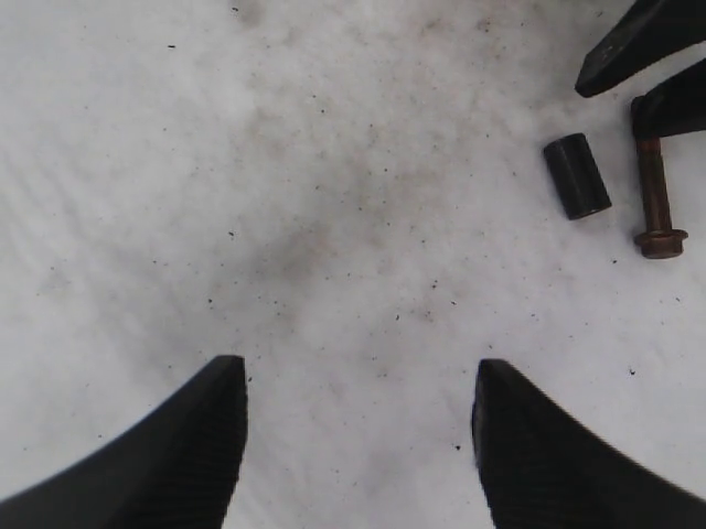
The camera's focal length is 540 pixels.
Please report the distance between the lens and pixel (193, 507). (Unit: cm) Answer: 8.8cm
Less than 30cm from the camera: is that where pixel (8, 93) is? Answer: Yes
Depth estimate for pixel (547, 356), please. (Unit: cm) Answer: 22.6cm
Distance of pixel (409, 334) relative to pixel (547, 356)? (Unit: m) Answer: 0.059m
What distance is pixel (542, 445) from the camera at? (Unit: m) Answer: 0.085m
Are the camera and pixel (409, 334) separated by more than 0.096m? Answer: Yes
